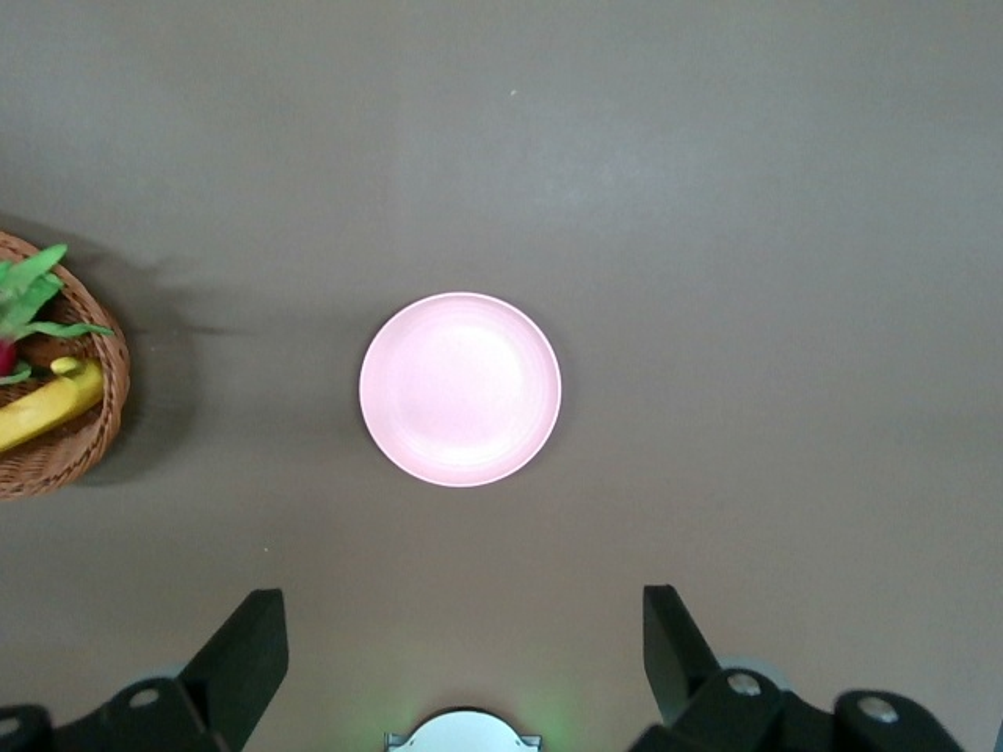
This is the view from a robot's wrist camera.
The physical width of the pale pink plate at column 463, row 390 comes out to 199 mm.
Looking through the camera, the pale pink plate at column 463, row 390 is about 613 mm away.
